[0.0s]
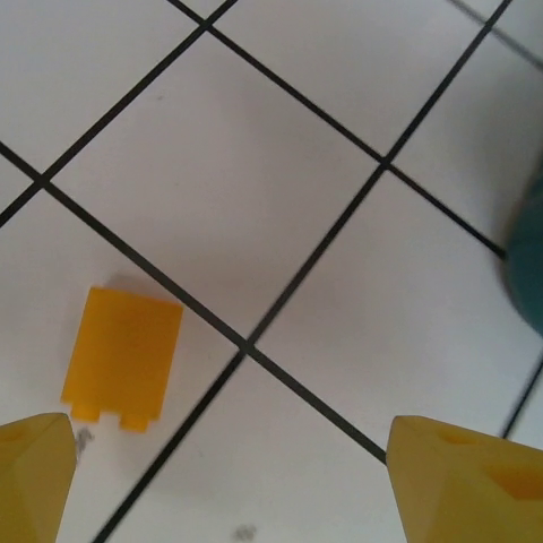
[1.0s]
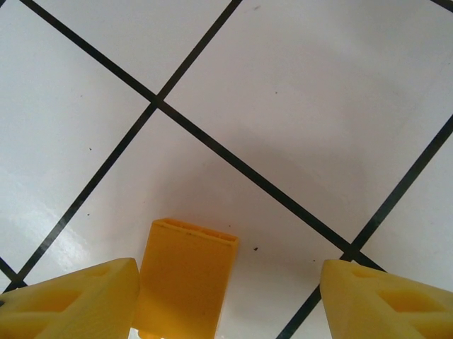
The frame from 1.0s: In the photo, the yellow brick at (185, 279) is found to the left of the gripper.
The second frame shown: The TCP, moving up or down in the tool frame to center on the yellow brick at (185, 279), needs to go 5 millimeters down.
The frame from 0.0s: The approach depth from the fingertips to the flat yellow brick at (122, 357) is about 48 millimeters.
